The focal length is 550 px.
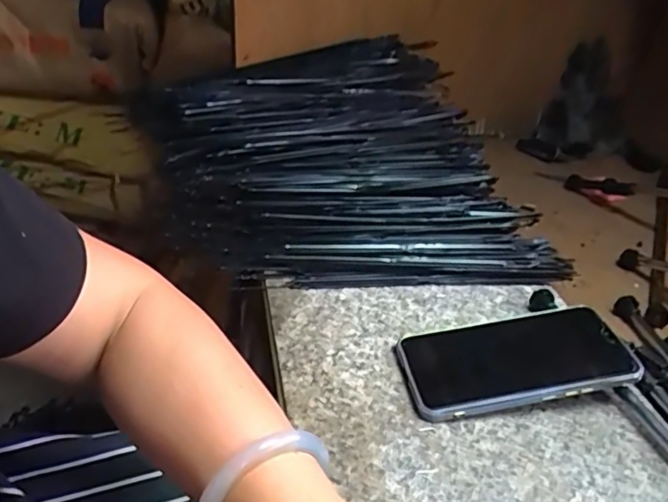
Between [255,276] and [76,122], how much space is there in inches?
32.91

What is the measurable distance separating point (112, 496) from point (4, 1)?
38.53 inches

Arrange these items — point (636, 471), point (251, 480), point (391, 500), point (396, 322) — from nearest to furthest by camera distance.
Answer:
point (251, 480) → point (391, 500) → point (636, 471) → point (396, 322)

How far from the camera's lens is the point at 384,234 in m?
0.526

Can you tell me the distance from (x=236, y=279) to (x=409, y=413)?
19.5 cm

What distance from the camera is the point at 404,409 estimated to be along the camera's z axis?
0.376 meters

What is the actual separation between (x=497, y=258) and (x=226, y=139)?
1.002ft

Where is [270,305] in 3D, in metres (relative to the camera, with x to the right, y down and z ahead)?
(-0.053, 0.045, 0.459)

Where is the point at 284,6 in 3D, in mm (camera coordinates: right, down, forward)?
(-61, -301, 682)

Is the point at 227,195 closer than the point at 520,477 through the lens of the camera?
No

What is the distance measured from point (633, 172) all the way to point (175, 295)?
2.403ft

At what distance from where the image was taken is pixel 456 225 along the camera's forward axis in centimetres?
53.8

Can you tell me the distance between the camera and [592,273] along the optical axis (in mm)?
574

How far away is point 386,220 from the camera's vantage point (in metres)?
0.536

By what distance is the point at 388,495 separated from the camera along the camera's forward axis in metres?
0.322

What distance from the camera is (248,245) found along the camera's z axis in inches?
19.56

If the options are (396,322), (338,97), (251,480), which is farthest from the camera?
(338,97)

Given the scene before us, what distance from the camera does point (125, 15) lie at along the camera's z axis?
1032 millimetres

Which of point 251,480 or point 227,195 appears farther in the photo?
point 227,195

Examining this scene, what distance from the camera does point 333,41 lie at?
2.363ft

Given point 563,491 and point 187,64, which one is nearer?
point 563,491

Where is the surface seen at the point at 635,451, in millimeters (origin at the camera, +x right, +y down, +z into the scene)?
(199, 132, 364)

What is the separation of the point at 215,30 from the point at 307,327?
89.2 cm
